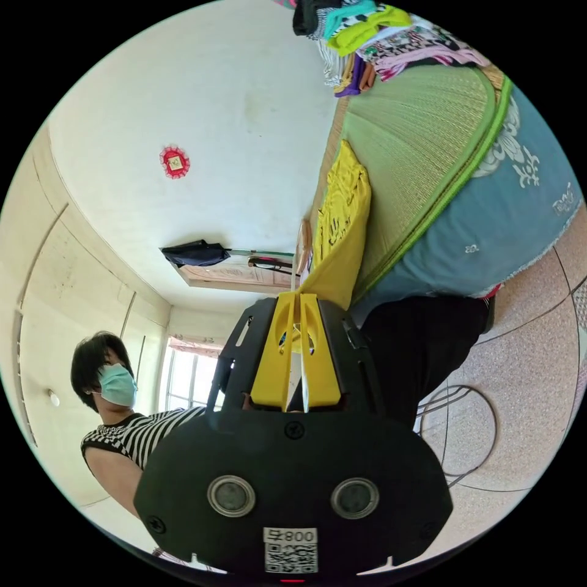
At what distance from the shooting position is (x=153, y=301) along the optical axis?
3.304 metres

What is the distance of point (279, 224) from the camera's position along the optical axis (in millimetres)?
1836

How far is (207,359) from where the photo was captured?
4.003m

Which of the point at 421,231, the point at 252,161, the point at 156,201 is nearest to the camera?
the point at 421,231

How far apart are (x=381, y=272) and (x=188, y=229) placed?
230.2cm

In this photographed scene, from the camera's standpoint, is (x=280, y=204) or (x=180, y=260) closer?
(x=280, y=204)

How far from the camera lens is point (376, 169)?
0.396 meters

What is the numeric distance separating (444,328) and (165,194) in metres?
2.367

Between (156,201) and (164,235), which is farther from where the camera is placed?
(164,235)

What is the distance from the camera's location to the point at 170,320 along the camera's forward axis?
3950 millimetres

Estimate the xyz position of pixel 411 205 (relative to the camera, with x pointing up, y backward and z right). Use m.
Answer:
(0.185, -0.263, 0.227)

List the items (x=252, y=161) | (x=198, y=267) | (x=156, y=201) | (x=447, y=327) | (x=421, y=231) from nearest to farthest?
1. (x=421, y=231)
2. (x=447, y=327)
3. (x=252, y=161)
4. (x=156, y=201)
5. (x=198, y=267)

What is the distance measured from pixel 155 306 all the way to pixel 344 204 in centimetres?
462.9

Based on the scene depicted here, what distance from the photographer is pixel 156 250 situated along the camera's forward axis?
2.129m

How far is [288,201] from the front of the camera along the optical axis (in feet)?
5.051

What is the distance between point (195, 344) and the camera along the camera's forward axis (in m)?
3.836

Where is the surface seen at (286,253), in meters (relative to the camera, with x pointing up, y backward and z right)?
(0.630, -2.318, -0.136)

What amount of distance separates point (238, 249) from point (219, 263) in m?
0.535

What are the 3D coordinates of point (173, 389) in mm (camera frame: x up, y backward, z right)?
(-2444, -3573, -3343)

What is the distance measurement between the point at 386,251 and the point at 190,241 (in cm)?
245.3

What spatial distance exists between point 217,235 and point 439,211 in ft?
7.400

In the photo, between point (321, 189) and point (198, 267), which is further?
point (198, 267)

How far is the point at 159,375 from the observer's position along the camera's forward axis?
3.447 meters
